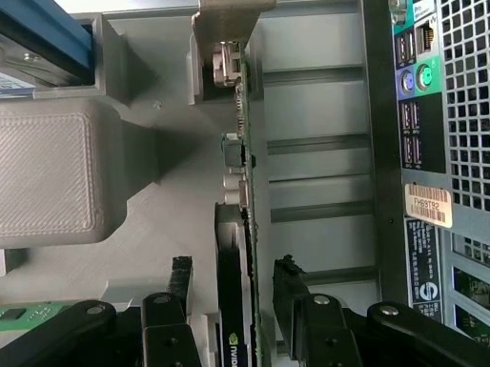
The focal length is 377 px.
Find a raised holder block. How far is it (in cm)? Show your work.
Location: (37, 168)
Opposite edges: (56, 99), (66, 244)
Size in pixels = sqrt((66 - 56)**2 + (244 - 99)**2) = 145 px
True size ~ 2.8 cm
Depth = focal length * true size / size in pixels = 377 * 2.8 / 145 = 7.3 cm
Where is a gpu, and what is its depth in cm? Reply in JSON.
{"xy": [234, 236], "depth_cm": 13.9}
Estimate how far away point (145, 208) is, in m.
0.213
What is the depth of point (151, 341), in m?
0.080
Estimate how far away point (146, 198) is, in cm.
21.3
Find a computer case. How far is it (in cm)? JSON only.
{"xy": [456, 64], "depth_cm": 15.5}
